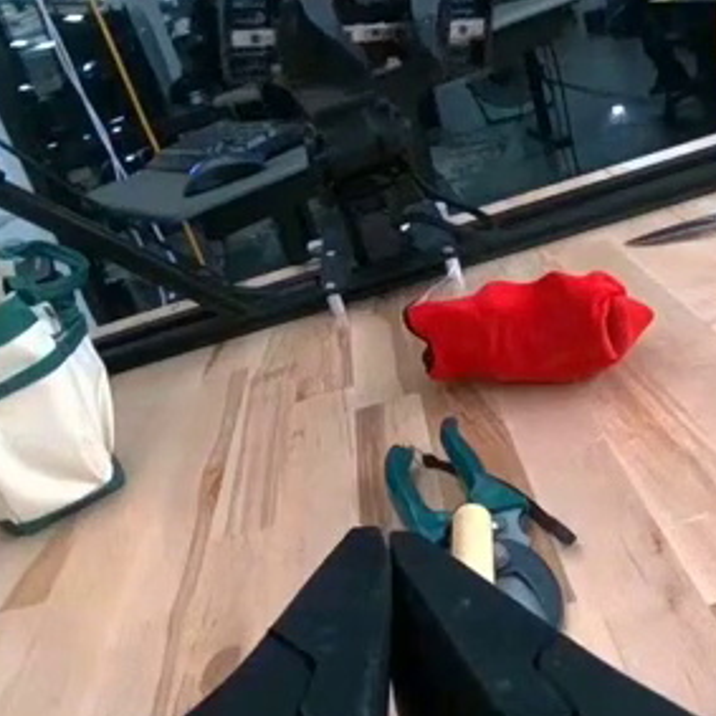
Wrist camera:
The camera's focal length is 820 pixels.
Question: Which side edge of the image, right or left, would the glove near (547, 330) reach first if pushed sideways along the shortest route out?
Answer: right

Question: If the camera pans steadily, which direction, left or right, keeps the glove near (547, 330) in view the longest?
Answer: right

